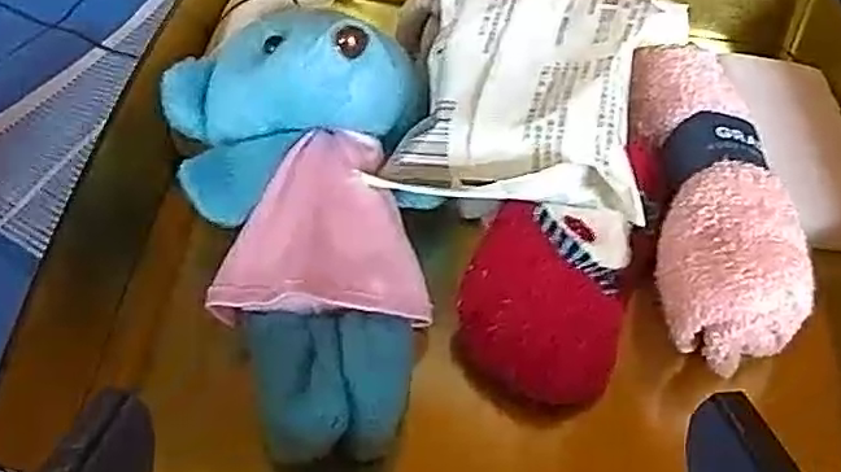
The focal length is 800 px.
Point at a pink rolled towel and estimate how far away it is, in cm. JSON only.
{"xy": [731, 234], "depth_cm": 22.0}
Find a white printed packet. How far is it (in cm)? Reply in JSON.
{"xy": [543, 91], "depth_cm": 22.6}
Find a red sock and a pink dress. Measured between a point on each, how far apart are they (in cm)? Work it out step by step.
Red sock: at (543, 311), depth ≈ 22.3 cm
Pink dress: at (316, 182), depth ≈ 22.4 cm
Difference in the image plane ≈ 7.4 cm
Depth difference = 22.4 - 22.3 = 0.1 cm
Distance = sqrt(difference in the image plane^2 + depth difference^2) = sqrt(7.4^2 + 0.1^2) = 7.4 cm
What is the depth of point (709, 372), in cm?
23.4
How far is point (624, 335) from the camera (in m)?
0.244
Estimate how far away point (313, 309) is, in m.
0.215
